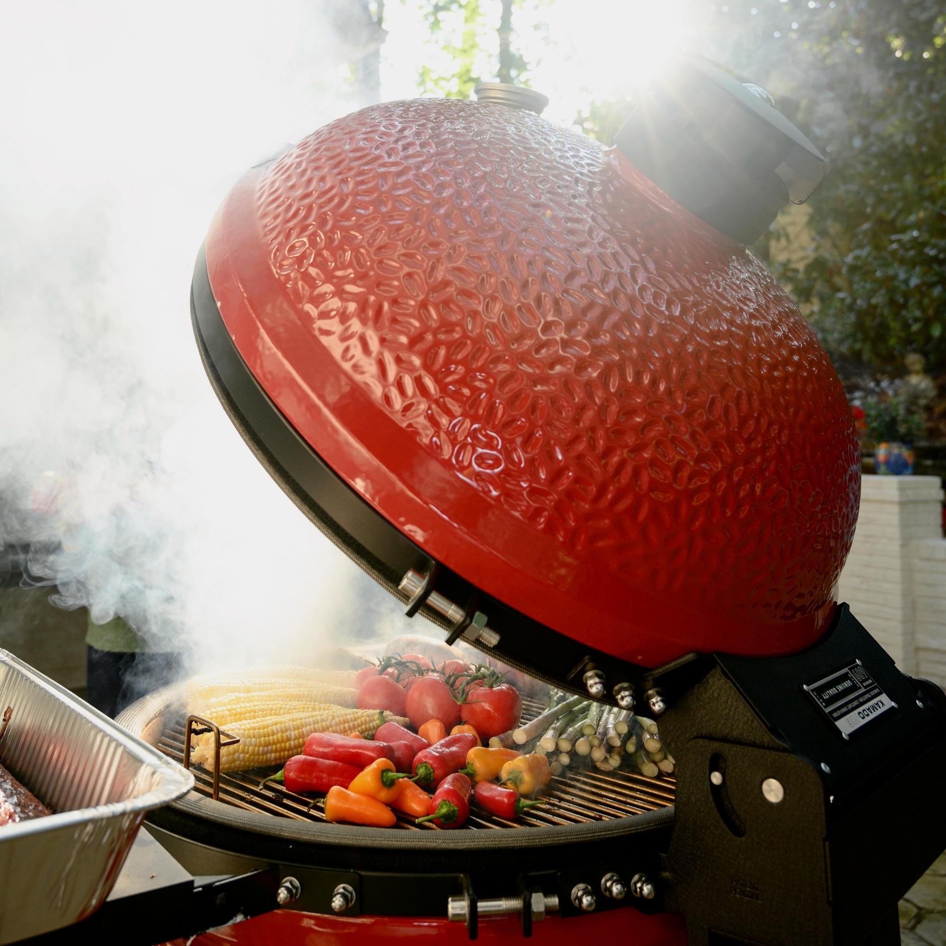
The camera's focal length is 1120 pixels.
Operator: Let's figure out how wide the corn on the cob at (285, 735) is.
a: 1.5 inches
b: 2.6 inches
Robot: a
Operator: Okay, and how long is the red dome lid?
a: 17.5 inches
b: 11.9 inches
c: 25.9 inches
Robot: a
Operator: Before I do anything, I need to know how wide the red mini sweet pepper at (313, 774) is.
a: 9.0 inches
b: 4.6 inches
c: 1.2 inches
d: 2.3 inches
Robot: c
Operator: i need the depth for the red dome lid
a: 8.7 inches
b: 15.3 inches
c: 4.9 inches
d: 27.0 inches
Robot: d
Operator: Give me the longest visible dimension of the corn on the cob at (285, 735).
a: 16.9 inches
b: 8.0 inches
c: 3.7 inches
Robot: b
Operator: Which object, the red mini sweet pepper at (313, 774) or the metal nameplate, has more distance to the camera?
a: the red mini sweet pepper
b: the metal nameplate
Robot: a
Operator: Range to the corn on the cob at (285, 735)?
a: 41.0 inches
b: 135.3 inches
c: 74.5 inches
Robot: a
